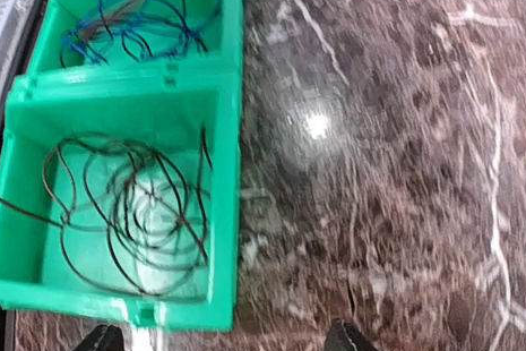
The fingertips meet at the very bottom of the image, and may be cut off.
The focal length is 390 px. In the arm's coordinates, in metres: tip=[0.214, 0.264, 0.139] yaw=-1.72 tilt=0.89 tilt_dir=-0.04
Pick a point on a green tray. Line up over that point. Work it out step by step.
Green tray: pixel (23, 274)
Going straight down, the gripper lands at: (256, 330)
Gap right in the image ≈ -0.154 m
Gap up in the image ≈ 0.028 m
Image right, in the arm's axes = (cos(yaw), sin(yaw)) = (cos(-1.72), sin(-1.72)) = (-0.149, -0.989)
Image up, in the arm's axes = (-sin(yaw), cos(yaw)) = (0.989, -0.149)
Move = gap right · image right + gap up · image up = -0.154 · (-0.149, -0.989) + 0.028 · (0.989, -0.149) = (0.051, 0.148) m
Goal = tip + move = (0.214, 0.264) + (0.051, 0.148) = (0.265, 0.412) m
Distance to move = √(0.051² + 0.148²) = 0.157 m
Lined up before the move (within 0.02 m)? 0.157 ≥ 0.02, so no
